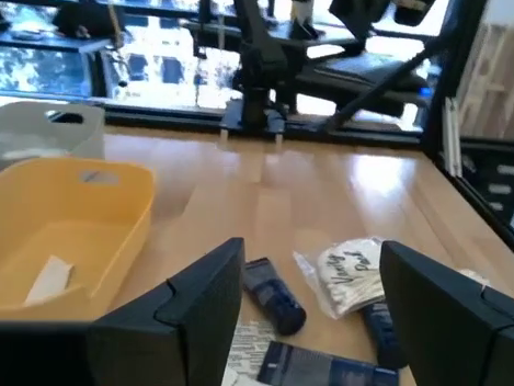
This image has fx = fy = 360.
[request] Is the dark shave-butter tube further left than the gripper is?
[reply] yes
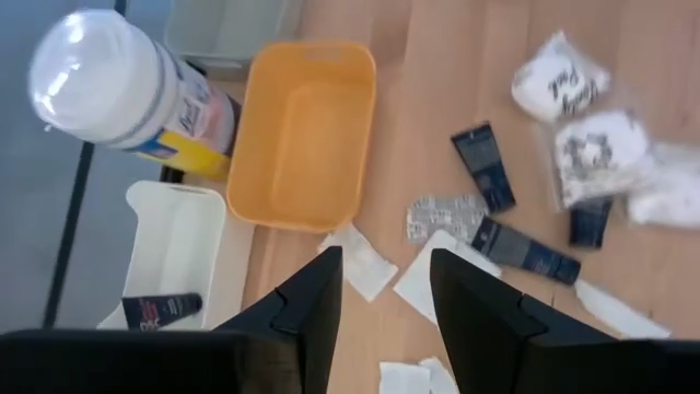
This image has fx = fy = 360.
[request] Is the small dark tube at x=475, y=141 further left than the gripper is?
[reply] no
